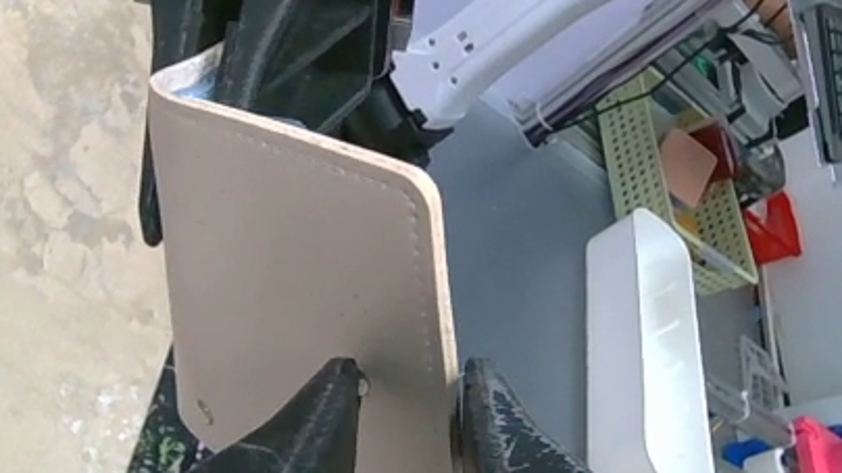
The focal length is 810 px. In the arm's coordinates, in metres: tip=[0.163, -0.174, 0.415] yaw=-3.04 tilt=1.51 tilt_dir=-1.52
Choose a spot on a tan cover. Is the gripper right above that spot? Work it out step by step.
Tan cover: at (307, 259)
Going straight down, the gripper lands at: (413, 376)
Gap right in the image ≈ -0.020 m
Gap up in the image ≈ 0.020 m
Image right, in the arm's axes = (cos(yaw), sin(yaw)) = (cos(-3.04), sin(-3.04)) = (-0.995, -0.101)
Image up, in the arm's axes = (-sin(yaw), cos(yaw)) = (0.101, -0.995)
Move = gap right * image right + gap up * image up = -0.020 * (-0.995, -0.101) + 0.020 * (0.101, -0.995) = (0.022, -0.018) m
Goal = tip + move = (0.163, -0.174) + (0.022, -0.018) = (0.185, -0.192) m
Length of the move = sqrt(0.022^2 + (-0.018)^2) = 0.028 m
Lined up (within 0.02 m)? 0.028 >= 0.02, so no
